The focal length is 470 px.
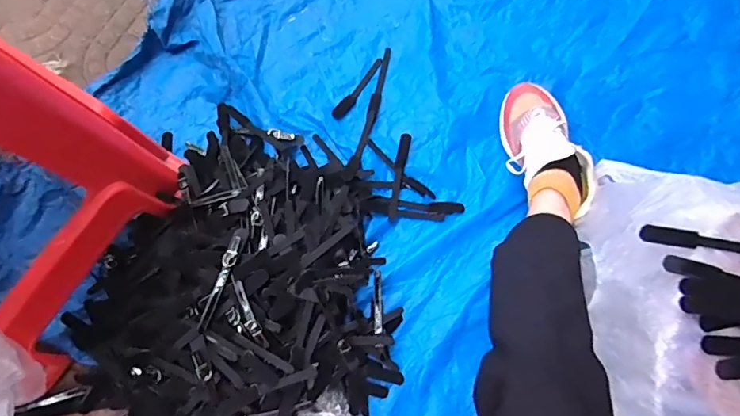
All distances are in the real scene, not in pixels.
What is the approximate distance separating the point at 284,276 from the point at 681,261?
437 millimetres

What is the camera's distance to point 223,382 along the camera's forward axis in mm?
612

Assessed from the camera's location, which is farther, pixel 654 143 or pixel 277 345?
pixel 654 143

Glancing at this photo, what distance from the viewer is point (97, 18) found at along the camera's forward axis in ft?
2.702

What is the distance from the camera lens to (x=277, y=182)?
0.692 meters

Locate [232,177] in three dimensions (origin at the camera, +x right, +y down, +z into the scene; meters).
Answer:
(-0.204, -0.045, 0.675)

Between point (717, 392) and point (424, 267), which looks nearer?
point (717, 392)

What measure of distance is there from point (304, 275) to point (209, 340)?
0.149 m

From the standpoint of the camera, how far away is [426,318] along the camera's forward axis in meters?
0.730

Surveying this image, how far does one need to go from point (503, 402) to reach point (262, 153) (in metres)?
0.498

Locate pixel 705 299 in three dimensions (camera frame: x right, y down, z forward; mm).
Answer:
(320, 87, 494)

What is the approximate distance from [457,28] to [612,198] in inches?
15.74

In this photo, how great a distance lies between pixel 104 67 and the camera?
0.801 meters

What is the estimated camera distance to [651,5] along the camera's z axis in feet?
3.011

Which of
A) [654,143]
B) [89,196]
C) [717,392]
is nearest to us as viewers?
[717,392]

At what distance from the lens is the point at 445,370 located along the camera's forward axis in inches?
27.62

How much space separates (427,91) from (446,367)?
434mm

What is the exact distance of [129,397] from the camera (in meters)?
0.637

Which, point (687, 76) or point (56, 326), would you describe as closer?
point (56, 326)

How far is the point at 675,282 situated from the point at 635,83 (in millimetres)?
486

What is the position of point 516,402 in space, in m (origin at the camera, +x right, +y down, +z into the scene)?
(0.126, 0.171, 0.434)

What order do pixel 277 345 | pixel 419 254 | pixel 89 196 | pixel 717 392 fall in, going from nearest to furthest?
pixel 717 392 < pixel 89 196 < pixel 277 345 < pixel 419 254

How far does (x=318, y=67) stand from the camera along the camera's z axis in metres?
0.817
